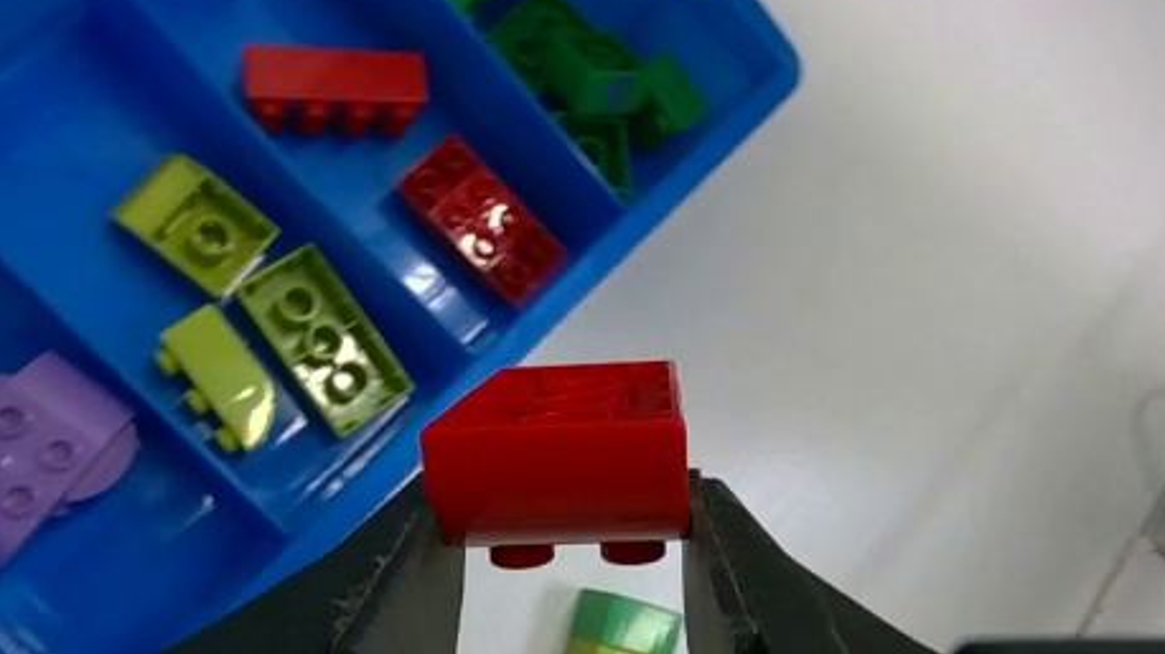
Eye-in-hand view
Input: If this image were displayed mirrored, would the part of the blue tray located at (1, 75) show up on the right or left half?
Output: Right
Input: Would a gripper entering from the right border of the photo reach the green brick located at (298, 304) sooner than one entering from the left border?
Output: No
